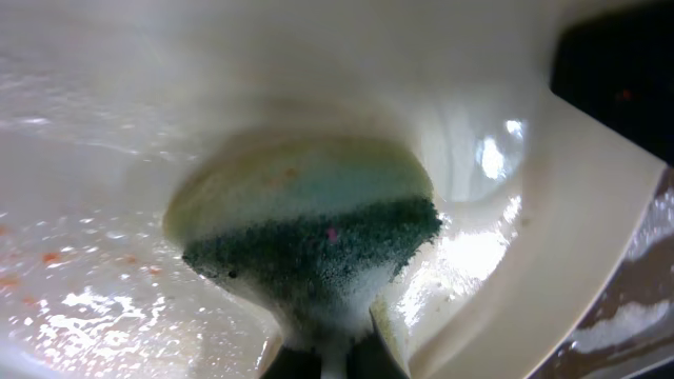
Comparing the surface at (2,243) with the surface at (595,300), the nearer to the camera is the surface at (2,243).
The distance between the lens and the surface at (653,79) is 6.4 cm.
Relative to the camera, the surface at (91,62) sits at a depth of 6.1 cm.
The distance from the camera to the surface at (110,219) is 7.5 cm.
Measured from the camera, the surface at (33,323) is 7.9 cm away.
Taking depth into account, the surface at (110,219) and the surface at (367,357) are 6.2 cm apart.
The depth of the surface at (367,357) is 6.3 cm.
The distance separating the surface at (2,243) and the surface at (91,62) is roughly 4.3 cm.
